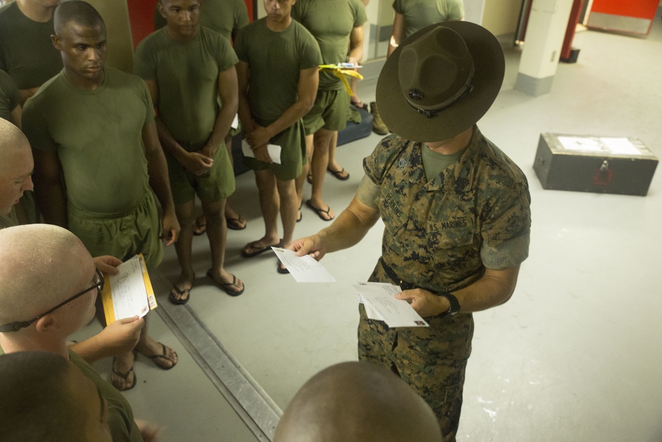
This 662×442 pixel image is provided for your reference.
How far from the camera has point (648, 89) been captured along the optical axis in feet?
22.8

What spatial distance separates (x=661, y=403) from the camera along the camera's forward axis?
2.60m

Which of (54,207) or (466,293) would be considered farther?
(54,207)

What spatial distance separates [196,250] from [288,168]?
955mm

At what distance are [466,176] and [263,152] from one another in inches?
75.4

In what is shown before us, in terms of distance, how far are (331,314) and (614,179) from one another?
3011 millimetres

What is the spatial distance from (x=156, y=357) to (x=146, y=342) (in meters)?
0.10

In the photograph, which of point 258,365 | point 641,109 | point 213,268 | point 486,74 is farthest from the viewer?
point 641,109

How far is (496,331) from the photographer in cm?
302

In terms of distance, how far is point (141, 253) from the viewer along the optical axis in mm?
2207

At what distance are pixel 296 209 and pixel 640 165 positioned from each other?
3076 millimetres

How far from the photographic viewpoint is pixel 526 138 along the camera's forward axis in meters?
5.47

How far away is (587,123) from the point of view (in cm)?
582

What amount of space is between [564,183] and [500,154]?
326cm

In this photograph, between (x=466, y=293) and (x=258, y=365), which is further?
(x=258, y=365)

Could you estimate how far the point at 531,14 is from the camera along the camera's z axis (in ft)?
20.6

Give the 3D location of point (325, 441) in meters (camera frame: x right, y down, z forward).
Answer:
(-0.01, 0.34, 0.76)

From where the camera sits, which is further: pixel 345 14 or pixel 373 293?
pixel 345 14

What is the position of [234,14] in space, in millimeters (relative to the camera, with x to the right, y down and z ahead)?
(-680, -1454, 3502)

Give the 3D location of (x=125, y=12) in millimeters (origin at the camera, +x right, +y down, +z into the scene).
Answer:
(-1331, -1351, 3213)

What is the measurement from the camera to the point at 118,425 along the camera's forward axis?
3.88 feet

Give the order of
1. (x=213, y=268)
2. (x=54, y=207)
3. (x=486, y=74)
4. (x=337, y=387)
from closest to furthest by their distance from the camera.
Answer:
(x=337, y=387)
(x=486, y=74)
(x=54, y=207)
(x=213, y=268)

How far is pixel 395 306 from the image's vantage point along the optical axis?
5.36 feet
